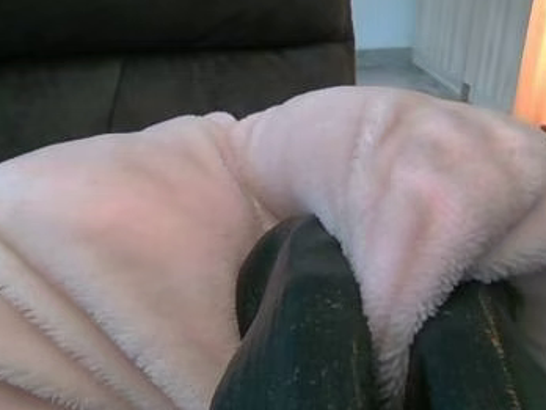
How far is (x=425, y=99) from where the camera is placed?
0.093 m

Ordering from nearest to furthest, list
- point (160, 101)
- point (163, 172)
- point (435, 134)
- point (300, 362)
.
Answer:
point (300, 362) → point (435, 134) → point (163, 172) → point (160, 101)

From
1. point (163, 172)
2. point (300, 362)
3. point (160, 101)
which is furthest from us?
point (160, 101)

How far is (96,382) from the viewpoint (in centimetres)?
8.8

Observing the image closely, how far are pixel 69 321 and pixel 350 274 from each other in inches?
1.66

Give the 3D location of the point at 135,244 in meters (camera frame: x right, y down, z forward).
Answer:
(-0.020, 0.006, 0.095)

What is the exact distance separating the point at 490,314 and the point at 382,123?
33 mm

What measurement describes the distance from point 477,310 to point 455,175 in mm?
18

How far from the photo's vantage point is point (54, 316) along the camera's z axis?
0.089 m

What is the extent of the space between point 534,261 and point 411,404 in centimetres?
2.7

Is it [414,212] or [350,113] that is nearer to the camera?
[414,212]

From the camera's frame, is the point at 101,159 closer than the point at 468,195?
No

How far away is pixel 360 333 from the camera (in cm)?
6.2

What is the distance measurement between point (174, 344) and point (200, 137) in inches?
1.92

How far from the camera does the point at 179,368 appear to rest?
0.086 metres

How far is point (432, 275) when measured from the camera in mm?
67

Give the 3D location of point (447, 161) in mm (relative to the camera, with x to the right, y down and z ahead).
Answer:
(22, -6, 78)

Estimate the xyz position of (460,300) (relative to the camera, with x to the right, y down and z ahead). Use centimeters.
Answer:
(2.0, 1.0, 6.6)

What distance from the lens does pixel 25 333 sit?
0.090 metres

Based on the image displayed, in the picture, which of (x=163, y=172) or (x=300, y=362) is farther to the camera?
(x=163, y=172)

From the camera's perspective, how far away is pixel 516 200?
77 mm

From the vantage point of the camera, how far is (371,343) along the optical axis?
0.206 ft
